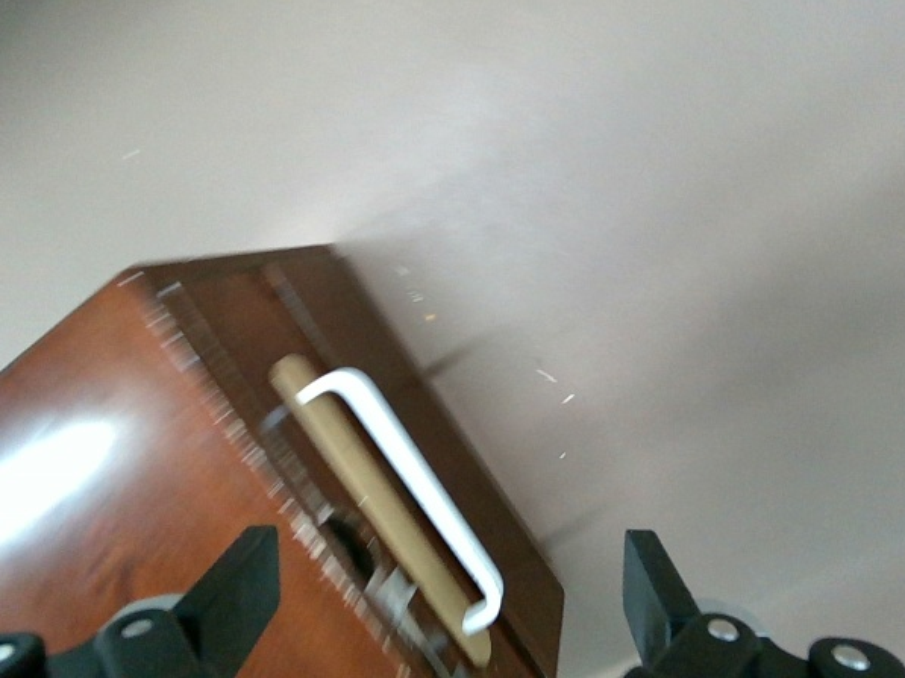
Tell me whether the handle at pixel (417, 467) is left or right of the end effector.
Left.
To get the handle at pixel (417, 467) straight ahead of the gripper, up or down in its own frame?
Down.
